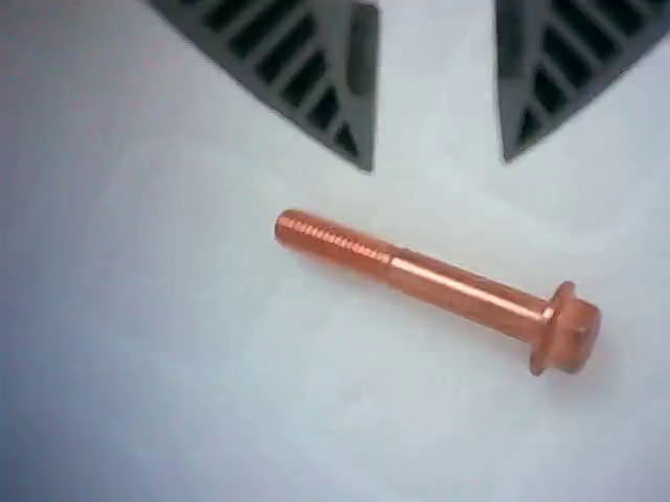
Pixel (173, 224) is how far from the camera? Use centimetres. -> 23.3 centimetres.
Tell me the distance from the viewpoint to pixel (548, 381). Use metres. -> 0.272 metres.
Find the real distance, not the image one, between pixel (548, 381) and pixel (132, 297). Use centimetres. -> 23.1 centimetres.
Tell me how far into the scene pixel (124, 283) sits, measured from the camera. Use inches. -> 9.1 inches.
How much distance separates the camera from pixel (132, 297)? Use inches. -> 9.1 inches.
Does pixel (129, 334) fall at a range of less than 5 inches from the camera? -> No.
